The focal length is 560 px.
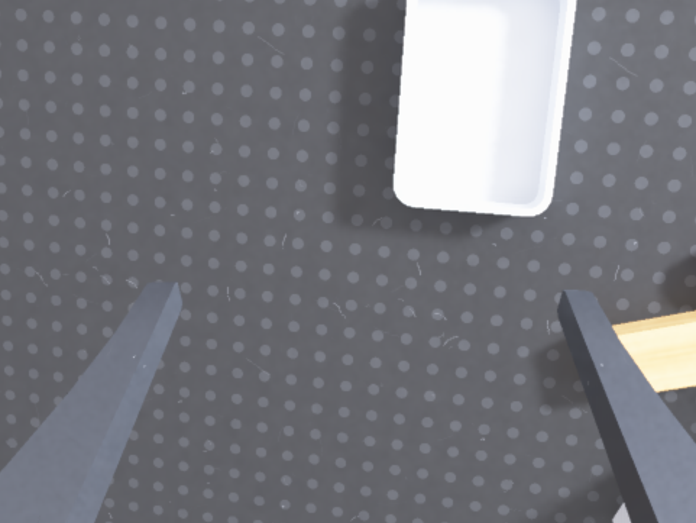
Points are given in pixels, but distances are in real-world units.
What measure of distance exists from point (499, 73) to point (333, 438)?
0.194m

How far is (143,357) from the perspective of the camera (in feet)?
0.332

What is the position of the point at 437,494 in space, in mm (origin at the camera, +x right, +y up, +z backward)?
(46, -118, -290)

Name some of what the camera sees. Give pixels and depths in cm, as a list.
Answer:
- block (683, 348): 23.9 cm
- tray (484, 89): 24.2 cm

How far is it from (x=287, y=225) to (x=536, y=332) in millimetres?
129

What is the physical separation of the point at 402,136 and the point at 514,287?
0.088 m

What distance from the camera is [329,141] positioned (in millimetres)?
261

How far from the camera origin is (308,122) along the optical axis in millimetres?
261

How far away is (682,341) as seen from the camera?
23.8cm

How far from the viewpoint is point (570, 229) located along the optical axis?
0.251 m

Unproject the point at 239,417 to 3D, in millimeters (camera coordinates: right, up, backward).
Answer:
(-56, -80, -299)

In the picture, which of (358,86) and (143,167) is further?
(143,167)

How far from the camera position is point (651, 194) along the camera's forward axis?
24.2 cm

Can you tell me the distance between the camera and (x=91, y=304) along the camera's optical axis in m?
0.299

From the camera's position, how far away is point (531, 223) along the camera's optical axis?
0.253 metres

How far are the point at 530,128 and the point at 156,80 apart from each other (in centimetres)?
17.5
